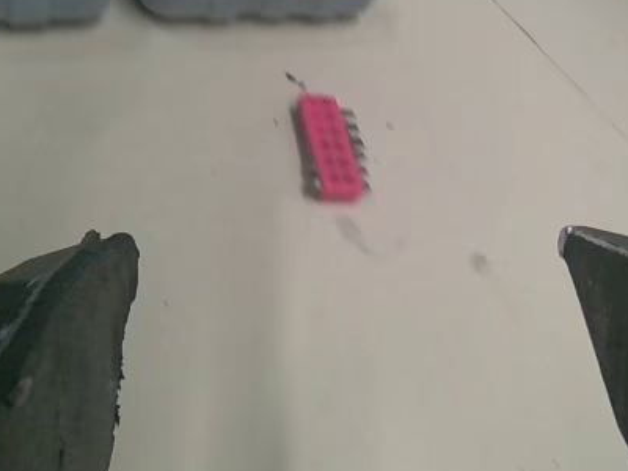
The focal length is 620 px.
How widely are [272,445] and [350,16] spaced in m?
0.216

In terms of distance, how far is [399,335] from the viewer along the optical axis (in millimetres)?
211

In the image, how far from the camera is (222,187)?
8.61 inches

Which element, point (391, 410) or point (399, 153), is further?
point (399, 153)

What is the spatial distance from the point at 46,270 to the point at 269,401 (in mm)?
116

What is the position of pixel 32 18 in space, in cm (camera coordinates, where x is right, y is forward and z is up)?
(-10.2, 21.7, 7.8)

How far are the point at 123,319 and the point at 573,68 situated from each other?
13.64 inches

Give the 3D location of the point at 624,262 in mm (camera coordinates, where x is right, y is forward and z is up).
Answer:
(42, 83, -4)

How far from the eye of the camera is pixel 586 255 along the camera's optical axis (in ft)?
0.313

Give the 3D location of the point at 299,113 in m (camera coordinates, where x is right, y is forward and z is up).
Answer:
(-0.006, 0.249, 0.049)

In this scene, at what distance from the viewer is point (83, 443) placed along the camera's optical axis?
0.252ft

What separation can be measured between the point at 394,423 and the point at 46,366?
14.3 cm

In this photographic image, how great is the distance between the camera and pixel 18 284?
72 mm

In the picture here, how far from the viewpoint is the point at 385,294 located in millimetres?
219

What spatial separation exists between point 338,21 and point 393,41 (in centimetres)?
3.0

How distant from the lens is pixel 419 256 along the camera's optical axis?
0.235 metres

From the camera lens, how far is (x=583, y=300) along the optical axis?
9.8 cm

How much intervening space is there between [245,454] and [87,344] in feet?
0.338

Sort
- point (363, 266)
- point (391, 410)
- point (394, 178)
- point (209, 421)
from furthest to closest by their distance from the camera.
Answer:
point (394, 178), point (363, 266), point (391, 410), point (209, 421)

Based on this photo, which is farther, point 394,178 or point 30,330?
point 394,178

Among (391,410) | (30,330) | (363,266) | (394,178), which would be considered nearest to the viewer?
(30,330)

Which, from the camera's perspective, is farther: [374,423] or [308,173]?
[308,173]

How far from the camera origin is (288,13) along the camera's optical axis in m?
0.275
